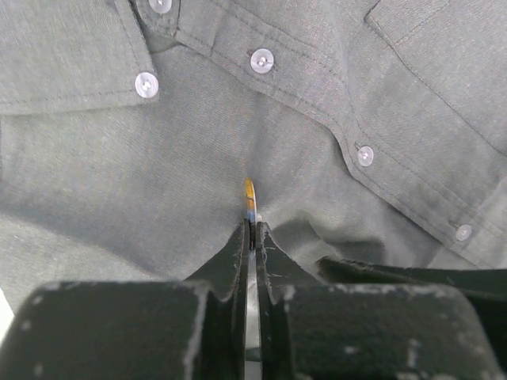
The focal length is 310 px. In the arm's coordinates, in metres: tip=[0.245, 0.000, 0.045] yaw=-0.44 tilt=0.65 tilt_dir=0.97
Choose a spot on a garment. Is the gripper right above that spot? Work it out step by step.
Garment: pixel (363, 122)
Where the gripper would land: (248, 215)
Gap right in the picture ≈ 0.066 m
Gap up in the picture ≈ 0.049 m
Picture right, in the arm's axes = (cos(yaw), sin(yaw)) = (cos(-0.44), sin(-0.44)) = (0.905, -0.426)
Picture up, in the arm's axes = (-sin(yaw), cos(yaw)) = (0.426, 0.905)
Move = gap right × picture right + gap up × picture up = 0.066 × (0.905, -0.426) + 0.049 × (0.426, 0.905) = (0.081, 0.016) m
Goal = tip + move = (0.245, 0.000) + (0.081, 0.016) = (0.326, 0.016) m
Distance to move = √(0.081² + 0.016²) = 0.083 m
Lined up (within 0.02 m)? 0.083 ≥ 0.02, so no
